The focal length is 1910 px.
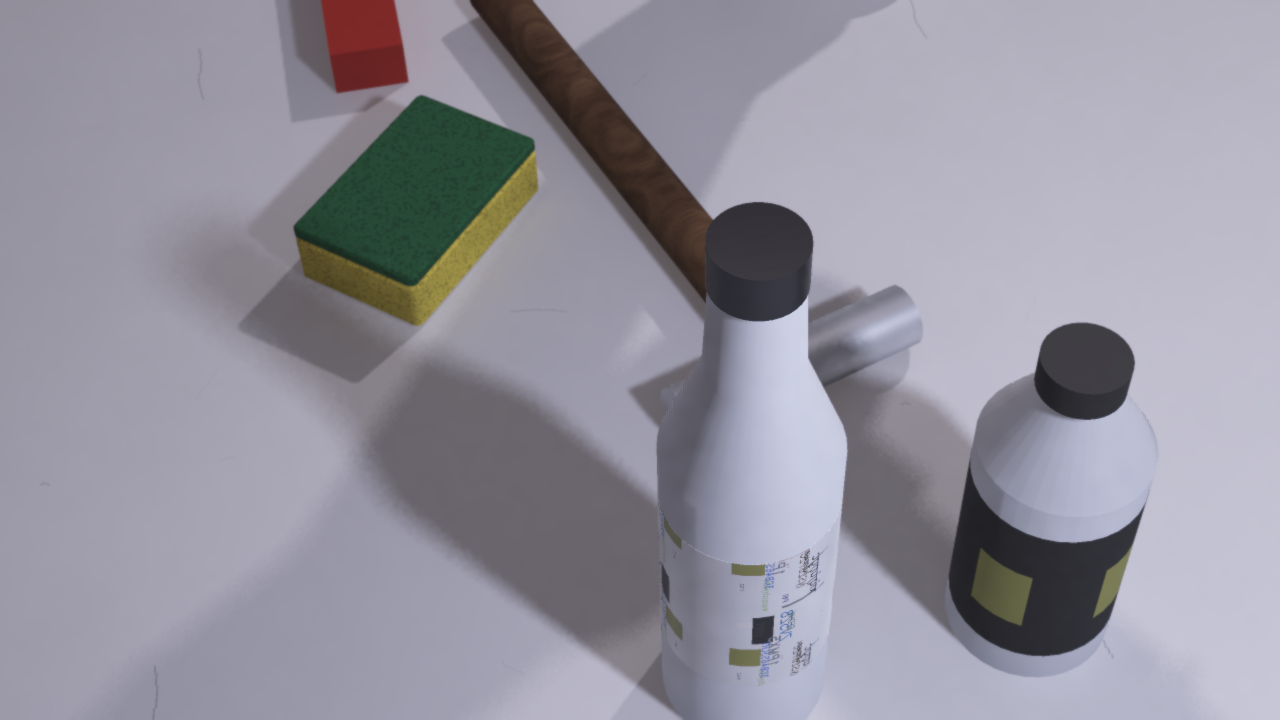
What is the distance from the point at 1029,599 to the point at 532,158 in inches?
12.31

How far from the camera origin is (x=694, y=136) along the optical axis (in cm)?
89.0

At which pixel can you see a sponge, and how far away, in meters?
(417, 209), 0.819 meters

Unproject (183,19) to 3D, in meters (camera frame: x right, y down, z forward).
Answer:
(-0.228, -0.170, 0.952)

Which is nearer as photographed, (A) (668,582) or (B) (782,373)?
(B) (782,373)

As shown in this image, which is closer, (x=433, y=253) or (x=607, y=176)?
(x=433, y=253)

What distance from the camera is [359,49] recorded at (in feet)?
2.95

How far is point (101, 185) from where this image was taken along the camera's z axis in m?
0.88

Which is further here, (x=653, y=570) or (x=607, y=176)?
(x=607, y=176)

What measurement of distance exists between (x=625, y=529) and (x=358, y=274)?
16.6cm

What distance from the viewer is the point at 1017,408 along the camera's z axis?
0.63m

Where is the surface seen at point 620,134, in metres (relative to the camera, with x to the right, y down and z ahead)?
(-0.009, -0.101, 0.855)

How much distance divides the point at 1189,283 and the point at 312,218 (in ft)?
1.24

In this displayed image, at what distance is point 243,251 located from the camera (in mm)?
849

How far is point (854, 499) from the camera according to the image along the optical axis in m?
0.76

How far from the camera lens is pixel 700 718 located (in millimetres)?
683

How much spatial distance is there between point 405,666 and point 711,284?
0.25 m

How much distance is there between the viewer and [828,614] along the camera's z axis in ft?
2.15
